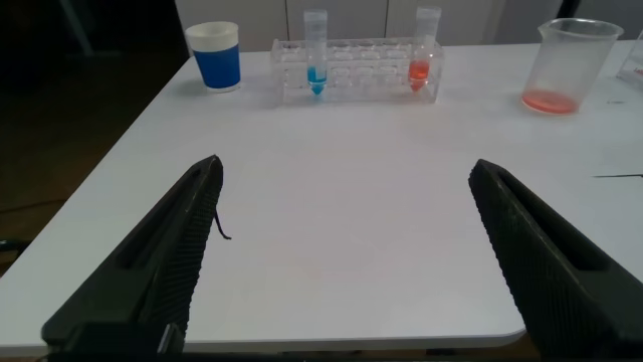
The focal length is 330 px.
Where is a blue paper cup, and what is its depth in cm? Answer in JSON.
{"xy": [213, 36], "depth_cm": 46.0}
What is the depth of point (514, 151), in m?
0.382
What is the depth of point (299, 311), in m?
0.238
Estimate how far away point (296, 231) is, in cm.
29.7
